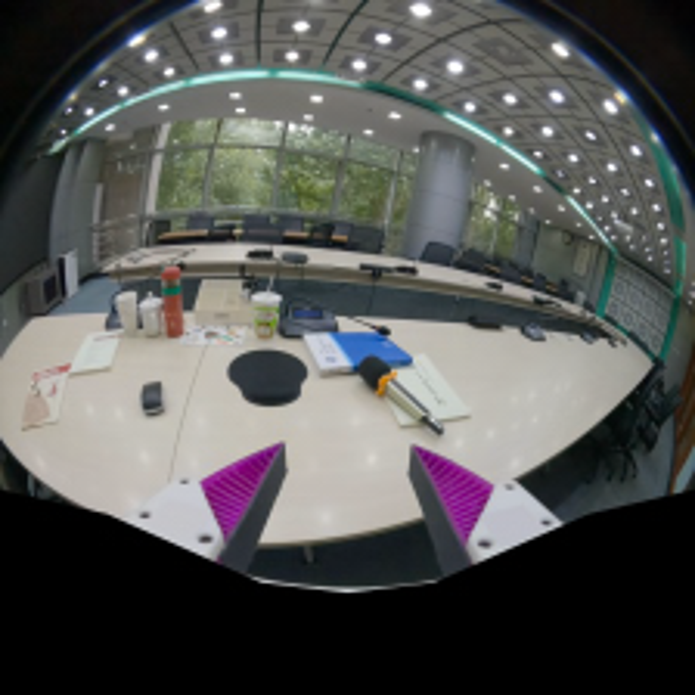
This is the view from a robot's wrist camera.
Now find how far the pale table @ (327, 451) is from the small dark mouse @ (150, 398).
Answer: 0.40 meters
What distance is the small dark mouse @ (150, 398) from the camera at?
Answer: 0.46 meters
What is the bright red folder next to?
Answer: The folder is blue; it's beside the microphone.
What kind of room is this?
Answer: A large conference room
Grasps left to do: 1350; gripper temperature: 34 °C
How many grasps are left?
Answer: 1350 grasps
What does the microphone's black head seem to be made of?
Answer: It seems to be made of foam.
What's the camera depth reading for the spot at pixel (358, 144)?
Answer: 4.61 meters
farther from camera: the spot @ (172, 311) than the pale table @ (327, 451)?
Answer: Yes
